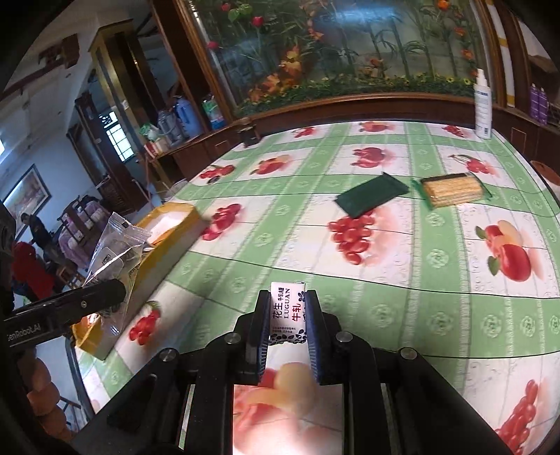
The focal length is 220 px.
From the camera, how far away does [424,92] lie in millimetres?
756

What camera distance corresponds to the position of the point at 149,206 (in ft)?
9.931

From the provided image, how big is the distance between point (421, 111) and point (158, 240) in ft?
4.144

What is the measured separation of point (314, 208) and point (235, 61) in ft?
4.667

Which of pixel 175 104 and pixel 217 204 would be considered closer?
pixel 217 204

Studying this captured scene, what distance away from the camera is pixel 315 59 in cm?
88.8

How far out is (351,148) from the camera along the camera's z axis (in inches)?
15.38

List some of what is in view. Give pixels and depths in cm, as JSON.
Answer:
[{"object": "small white candy", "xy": [287, 312], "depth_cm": 11.3}]

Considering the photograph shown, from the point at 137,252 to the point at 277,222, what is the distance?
18.2 cm

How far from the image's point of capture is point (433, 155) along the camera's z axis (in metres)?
0.294

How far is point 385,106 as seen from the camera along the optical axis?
897mm

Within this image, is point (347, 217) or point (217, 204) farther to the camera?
point (217, 204)

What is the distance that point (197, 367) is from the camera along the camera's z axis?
0.065 meters

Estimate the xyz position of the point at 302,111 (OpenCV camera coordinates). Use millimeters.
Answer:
(100, -762, 1104)

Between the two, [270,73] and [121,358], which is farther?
[270,73]

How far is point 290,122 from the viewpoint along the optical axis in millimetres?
1188

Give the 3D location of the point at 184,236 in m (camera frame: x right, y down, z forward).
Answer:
(-0.151, -0.006, 0.298)

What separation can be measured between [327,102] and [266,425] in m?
1.290
